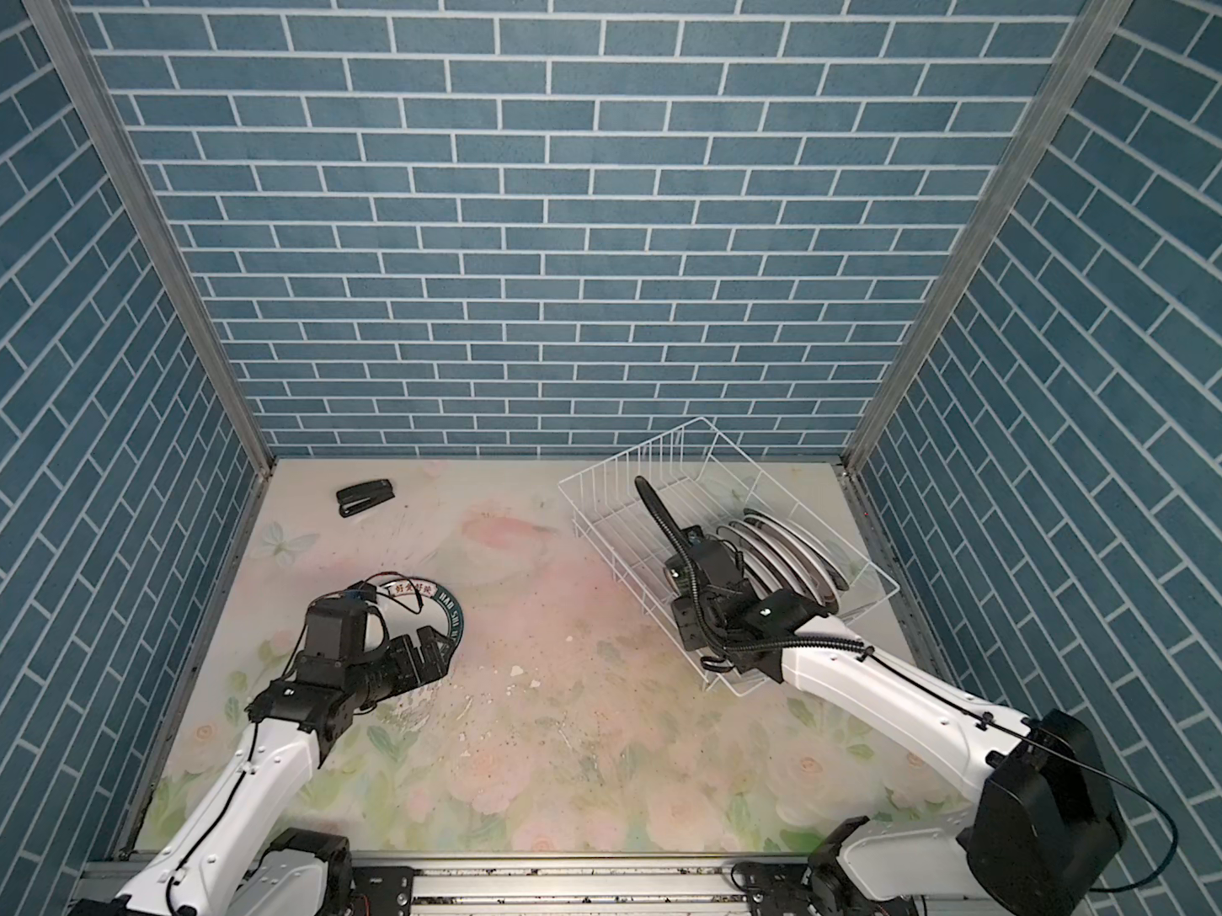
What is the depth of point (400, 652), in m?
0.75
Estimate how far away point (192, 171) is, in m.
0.85
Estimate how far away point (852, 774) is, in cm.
86.5
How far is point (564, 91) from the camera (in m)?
0.78
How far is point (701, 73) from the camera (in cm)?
76.3
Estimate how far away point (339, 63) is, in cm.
75.6
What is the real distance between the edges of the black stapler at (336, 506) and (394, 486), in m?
0.11
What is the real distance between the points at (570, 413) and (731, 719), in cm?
61.0
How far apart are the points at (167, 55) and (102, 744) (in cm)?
86.5
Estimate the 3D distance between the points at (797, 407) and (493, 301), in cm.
61.0
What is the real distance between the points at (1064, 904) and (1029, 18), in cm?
93.0
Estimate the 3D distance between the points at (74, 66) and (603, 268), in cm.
70.5
